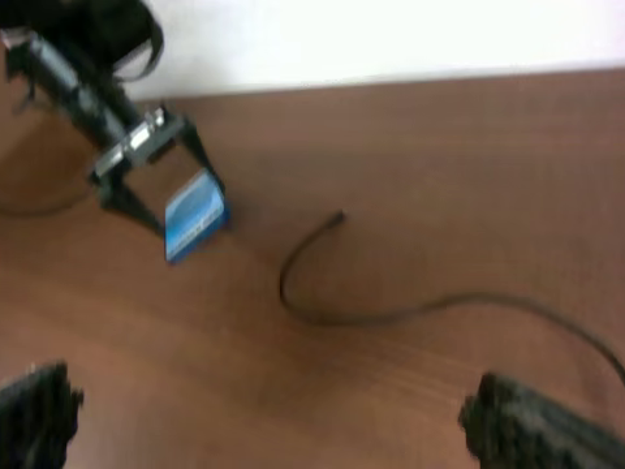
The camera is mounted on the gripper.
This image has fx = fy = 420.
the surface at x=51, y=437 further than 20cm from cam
Nope.
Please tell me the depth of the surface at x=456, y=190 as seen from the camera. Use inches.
18.2in.
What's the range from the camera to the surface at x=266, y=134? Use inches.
25.6in.
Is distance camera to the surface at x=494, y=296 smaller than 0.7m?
Yep.
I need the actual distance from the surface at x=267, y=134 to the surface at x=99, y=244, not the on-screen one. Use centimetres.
29.6cm.
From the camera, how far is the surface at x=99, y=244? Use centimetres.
57.7cm.
